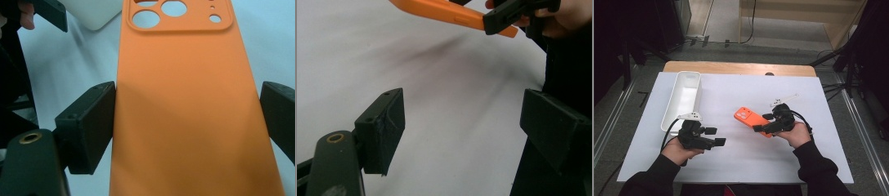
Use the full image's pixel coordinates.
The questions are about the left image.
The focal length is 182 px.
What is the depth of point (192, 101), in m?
0.090
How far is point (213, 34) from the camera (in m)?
0.106
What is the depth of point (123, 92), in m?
0.090
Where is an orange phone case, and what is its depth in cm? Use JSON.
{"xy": [186, 91], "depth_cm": 9.1}
